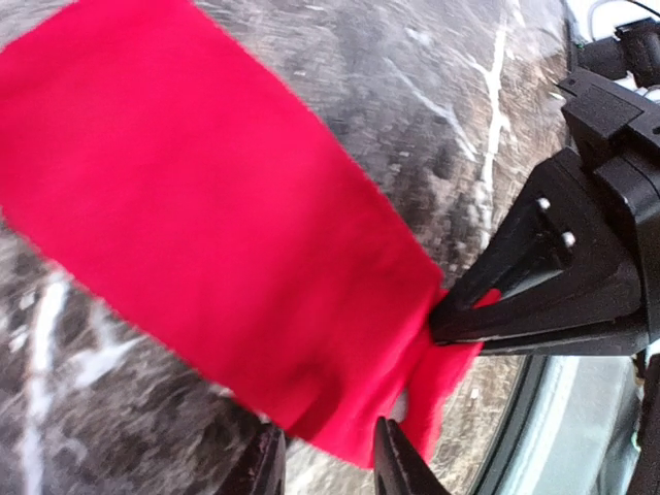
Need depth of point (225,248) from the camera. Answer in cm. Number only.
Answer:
9.4
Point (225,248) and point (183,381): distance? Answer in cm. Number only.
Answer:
3.9
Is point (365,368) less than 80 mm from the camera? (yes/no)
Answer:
No.
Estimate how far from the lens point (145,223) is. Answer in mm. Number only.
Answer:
83
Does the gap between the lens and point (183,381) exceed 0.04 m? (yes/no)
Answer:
Yes.
